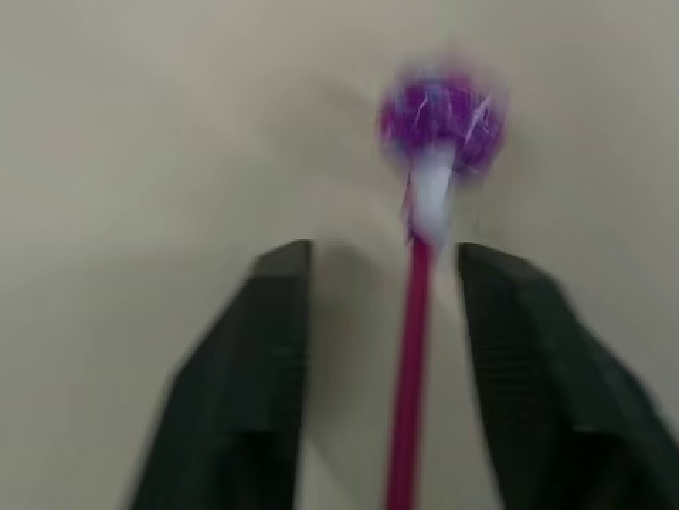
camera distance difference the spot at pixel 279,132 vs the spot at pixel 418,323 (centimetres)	2.4
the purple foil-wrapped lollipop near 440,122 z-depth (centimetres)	11.0
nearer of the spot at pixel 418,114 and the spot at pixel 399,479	spot at pixel 399,479
